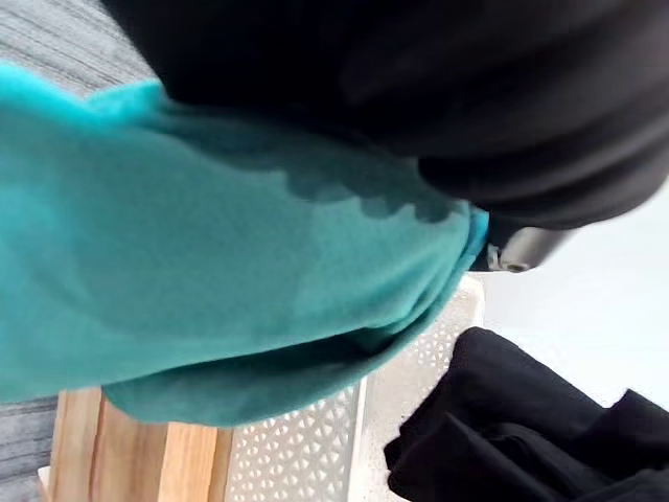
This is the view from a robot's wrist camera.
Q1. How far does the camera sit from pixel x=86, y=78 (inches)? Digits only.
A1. 20.0

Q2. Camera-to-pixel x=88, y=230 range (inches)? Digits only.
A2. 2.5

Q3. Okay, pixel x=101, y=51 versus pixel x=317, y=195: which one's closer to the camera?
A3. pixel x=317, y=195

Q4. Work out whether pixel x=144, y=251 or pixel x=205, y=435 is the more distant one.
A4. pixel x=205, y=435

